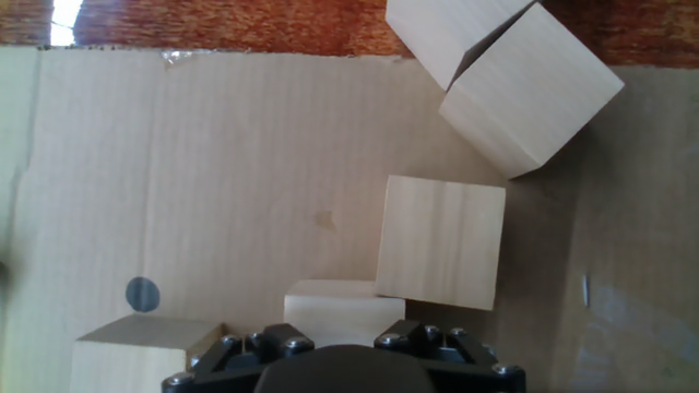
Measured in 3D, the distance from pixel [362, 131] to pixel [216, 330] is 150 millimetres.
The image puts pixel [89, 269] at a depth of 314 millimetres.
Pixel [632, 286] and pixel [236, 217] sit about 245 millimetres from each other.
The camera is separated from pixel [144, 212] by 313 millimetres.
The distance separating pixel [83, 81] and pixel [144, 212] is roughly 95 millimetres.
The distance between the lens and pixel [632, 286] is 298 millimetres.
